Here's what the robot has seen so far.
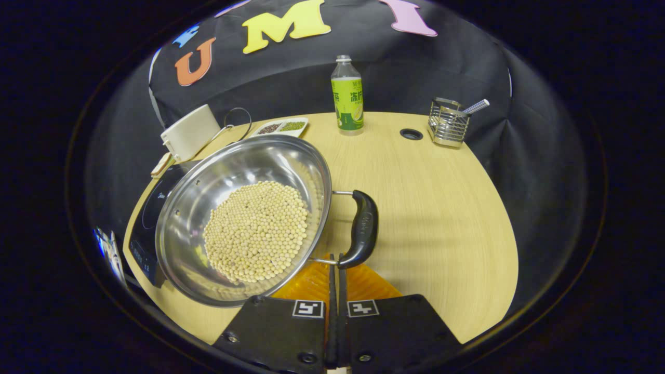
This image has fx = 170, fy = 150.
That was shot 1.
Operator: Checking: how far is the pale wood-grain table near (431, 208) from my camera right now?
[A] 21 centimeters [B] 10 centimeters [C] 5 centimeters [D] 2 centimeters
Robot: A
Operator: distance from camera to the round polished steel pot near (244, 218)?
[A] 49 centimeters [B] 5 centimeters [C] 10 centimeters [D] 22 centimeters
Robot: D
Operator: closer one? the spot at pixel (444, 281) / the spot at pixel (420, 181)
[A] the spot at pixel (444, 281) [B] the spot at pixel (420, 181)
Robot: A
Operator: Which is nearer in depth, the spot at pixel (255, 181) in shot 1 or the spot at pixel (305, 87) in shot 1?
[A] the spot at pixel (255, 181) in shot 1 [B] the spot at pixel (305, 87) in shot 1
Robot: A
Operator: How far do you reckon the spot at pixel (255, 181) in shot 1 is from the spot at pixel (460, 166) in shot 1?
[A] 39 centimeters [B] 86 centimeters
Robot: A
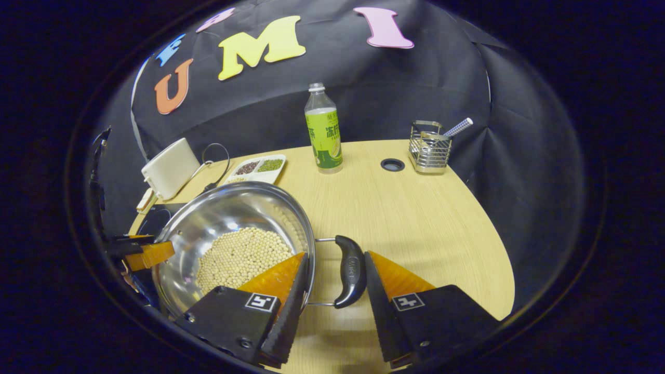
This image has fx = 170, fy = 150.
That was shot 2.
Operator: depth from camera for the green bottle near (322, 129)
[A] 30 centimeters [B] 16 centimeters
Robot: A
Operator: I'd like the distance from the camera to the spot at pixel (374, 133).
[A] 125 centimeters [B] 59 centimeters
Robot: B
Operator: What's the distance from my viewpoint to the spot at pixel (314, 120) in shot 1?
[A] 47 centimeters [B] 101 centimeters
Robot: A
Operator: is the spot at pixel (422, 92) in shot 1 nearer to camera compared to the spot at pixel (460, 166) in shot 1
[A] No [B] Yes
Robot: A
